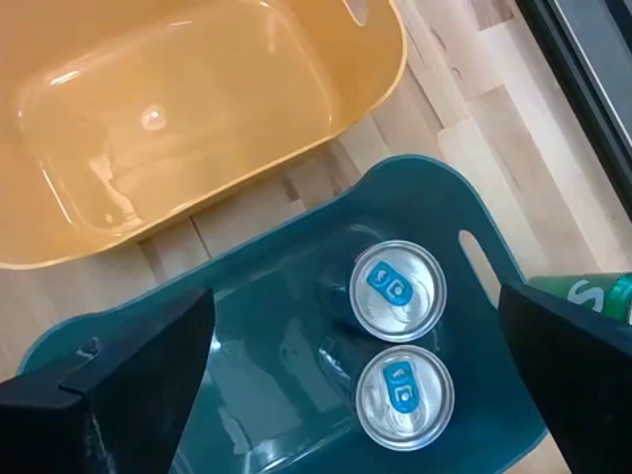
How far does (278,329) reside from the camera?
0.339 meters

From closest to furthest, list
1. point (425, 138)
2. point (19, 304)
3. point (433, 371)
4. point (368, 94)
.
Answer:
point (433, 371), point (368, 94), point (19, 304), point (425, 138)

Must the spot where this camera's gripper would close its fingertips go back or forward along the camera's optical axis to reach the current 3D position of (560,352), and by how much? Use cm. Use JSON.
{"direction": "back", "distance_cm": 2.5}

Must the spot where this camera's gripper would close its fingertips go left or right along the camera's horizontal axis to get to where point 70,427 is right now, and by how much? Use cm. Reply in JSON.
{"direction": "left", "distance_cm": 4.5}

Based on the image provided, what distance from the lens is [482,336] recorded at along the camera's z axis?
0.979 ft

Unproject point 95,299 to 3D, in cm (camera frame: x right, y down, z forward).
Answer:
(-16.8, 4.7, 32.9)

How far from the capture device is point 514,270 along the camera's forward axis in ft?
0.827

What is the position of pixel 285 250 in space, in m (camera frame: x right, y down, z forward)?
(-0.024, 0.011, 0.339)

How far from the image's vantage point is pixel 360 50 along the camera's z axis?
0.296 meters

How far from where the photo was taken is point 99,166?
0.335m

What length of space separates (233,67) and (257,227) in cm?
13.4

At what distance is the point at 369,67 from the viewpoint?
0.288 m

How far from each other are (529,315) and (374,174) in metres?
0.177

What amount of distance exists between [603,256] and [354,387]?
0.985 ft

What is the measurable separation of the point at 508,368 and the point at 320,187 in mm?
195

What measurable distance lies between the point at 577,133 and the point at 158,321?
0.430 metres

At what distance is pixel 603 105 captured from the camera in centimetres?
38.3

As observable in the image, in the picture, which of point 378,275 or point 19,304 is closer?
point 378,275

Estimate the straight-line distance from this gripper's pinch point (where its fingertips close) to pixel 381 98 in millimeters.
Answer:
172

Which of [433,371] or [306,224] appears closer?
[433,371]

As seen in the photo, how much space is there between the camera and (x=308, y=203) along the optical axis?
1.171ft

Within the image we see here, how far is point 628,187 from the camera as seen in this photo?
383mm

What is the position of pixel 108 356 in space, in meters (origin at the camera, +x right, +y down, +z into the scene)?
(-0.034, 0.019, 0.070)

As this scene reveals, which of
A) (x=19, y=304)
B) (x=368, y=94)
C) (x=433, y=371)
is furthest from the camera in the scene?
(x=19, y=304)

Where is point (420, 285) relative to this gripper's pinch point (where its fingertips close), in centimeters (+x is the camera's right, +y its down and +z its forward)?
(4.1, 0.7, 11.1)
